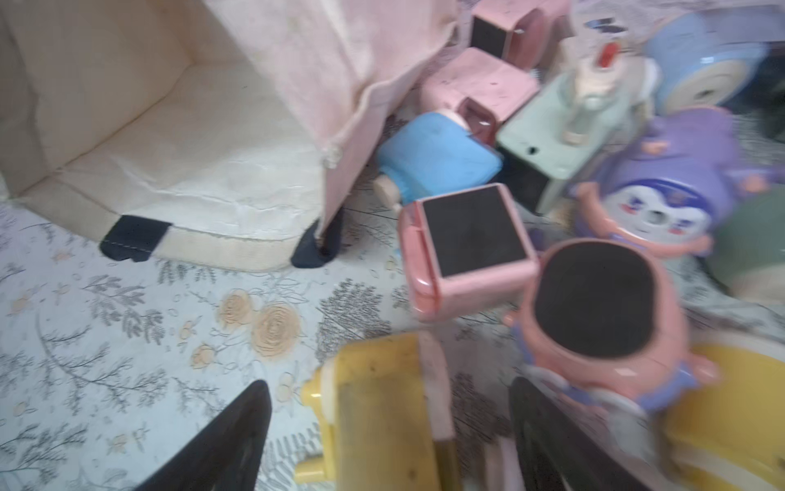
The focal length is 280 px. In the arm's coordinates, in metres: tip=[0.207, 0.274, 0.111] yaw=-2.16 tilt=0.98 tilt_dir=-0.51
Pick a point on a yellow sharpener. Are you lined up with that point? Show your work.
Yellow sharpener: at (382, 416)
Spot straight below the gripper: (401, 401)
Offset right in the image ≈ -0.010 m
Offset up in the image ≈ -0.005 m
Image right, in the arm's axes = (cos(yaw), sin(yaw)) = (cos(-2.16), sin(-2.16)) = (-0.556, -0.831)
Image up, in the arm's axes = (-sin(yaw), cos(yaw)) = (0.831, -0.556)
Move = offset right × image right + offset up × image up = -0.010 × (-0.556, -0.831) + (-0.005) × (0.831, -0.556) = (0.001, 0.011) m
Target = tip + move = (0.207, 0.274) + (0.001, 0.011) = (0.208, 0.285) m
Length of the move = √(0.001² + 0.011²) = 0.011 m
Lined up (within 0.02 m)? 0.011 < 0.02, so yes
